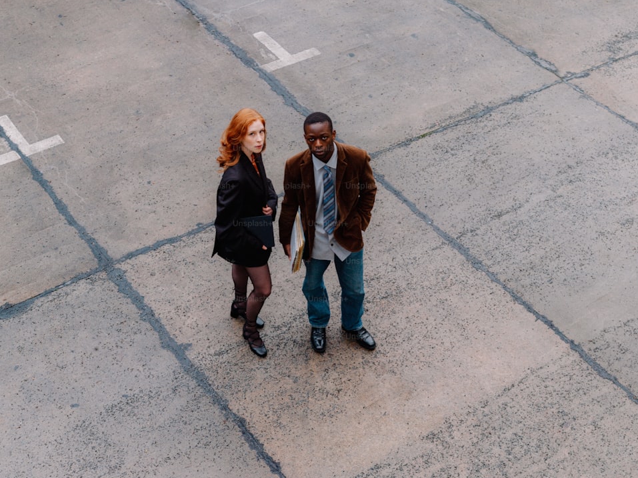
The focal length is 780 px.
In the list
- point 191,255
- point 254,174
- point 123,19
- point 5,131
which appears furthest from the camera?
point 123,19

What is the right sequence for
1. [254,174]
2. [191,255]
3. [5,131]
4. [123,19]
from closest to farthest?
[254,174] < [191,255] < [5,131] < [123,19]

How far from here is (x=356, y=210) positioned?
503 cm

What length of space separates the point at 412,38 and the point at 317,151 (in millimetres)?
4644

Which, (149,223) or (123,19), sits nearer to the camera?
(149,223)

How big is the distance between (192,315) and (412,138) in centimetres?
292

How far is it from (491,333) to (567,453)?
105cm

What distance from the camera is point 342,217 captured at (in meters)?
4.94

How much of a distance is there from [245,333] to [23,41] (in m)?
5.05

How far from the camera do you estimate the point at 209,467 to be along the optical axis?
4831 mm

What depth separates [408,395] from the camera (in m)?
5.25

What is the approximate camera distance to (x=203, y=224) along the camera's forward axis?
258 inches

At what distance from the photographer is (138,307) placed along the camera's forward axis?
584 cm

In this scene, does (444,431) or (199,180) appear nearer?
(444,431)

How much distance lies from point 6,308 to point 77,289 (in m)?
0.53

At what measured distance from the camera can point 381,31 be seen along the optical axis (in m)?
8.87

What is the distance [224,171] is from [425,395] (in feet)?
6.59

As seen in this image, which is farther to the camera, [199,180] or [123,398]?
[199,180]

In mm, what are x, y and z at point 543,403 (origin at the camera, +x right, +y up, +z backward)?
(1496, -1100, -5199)

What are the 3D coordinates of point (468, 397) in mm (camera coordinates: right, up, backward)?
(1005, -1068, -5240)

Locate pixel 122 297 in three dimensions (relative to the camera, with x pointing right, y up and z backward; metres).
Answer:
(-1.49, -0.44, -5.91)

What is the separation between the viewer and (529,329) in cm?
569

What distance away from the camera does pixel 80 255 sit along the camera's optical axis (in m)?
6.26
